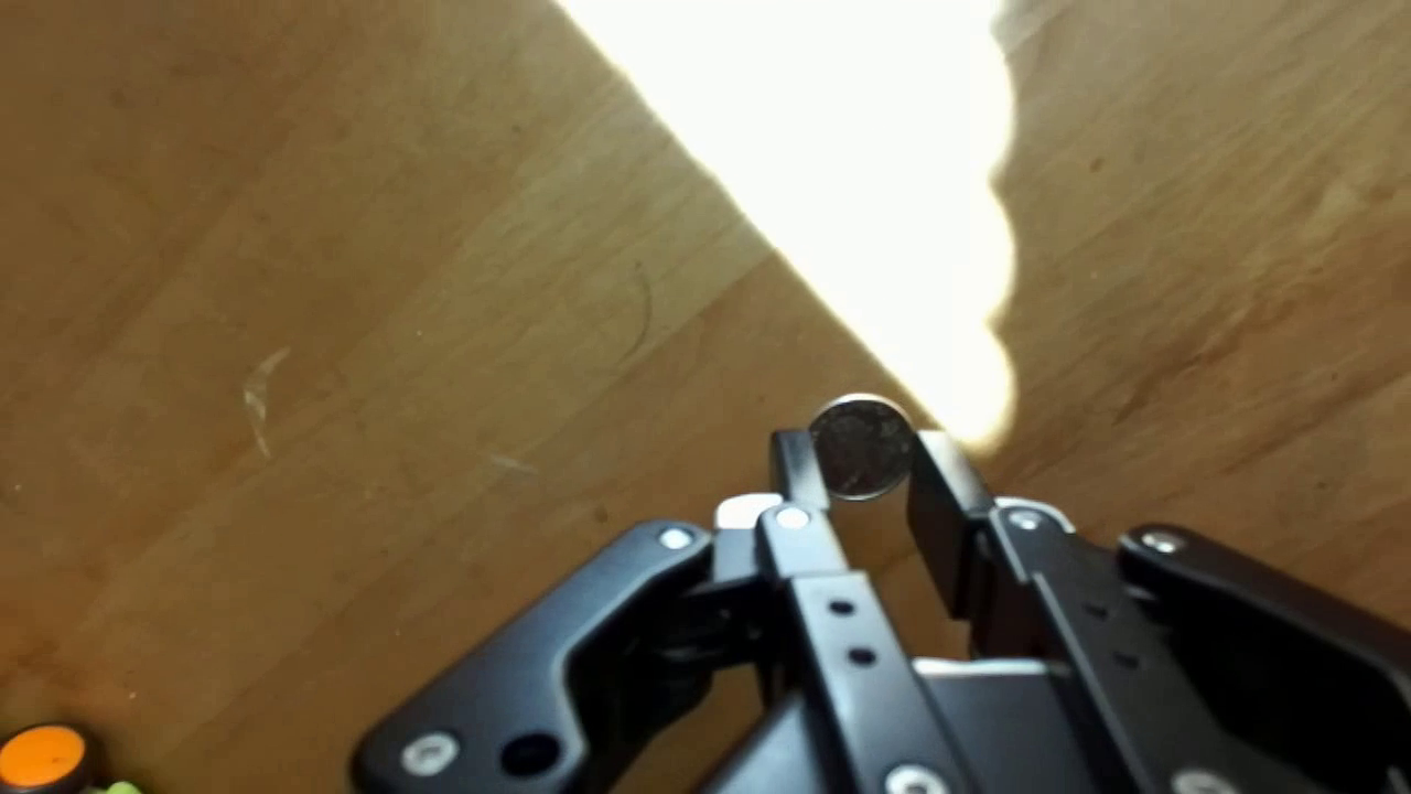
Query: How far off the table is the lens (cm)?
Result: 18.1
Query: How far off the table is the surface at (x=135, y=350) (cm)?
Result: 0.0
